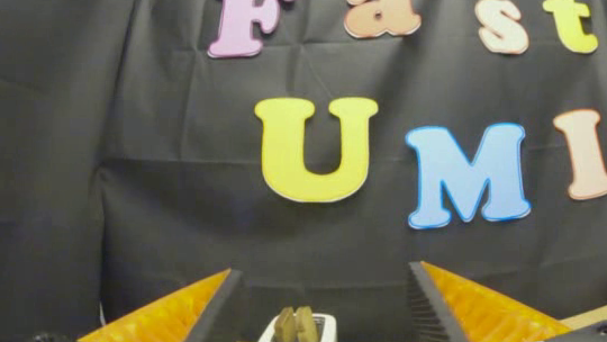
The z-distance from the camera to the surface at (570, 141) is 81.4 cm.
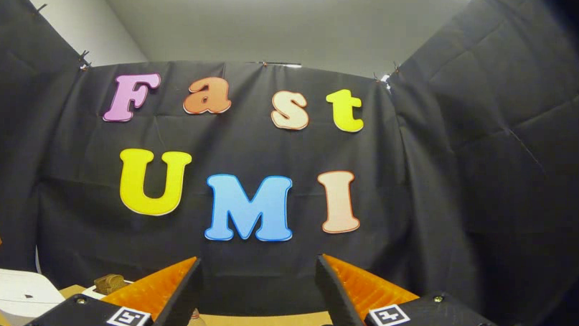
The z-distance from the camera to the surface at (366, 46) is 221.2 cm.
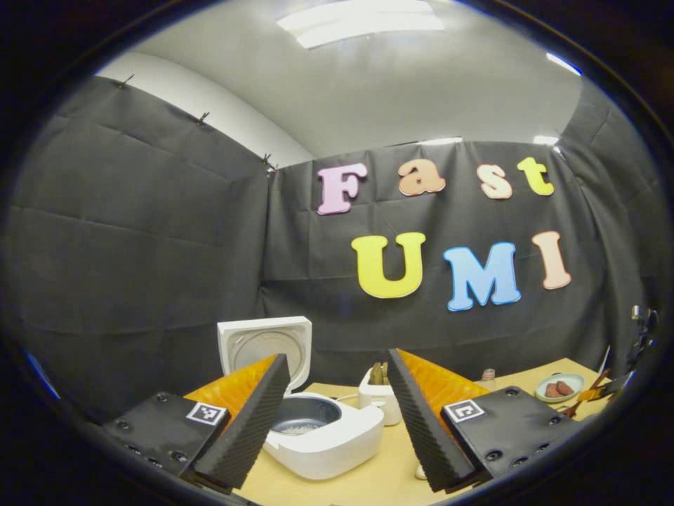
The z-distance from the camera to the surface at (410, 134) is 259.3 cm.
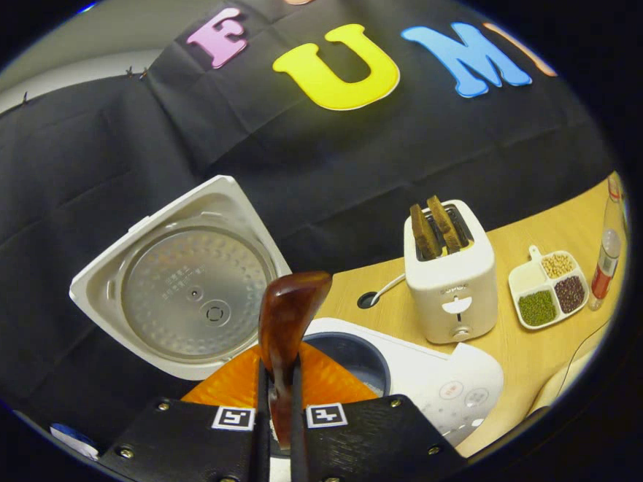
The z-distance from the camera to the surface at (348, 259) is 81.9 cm.
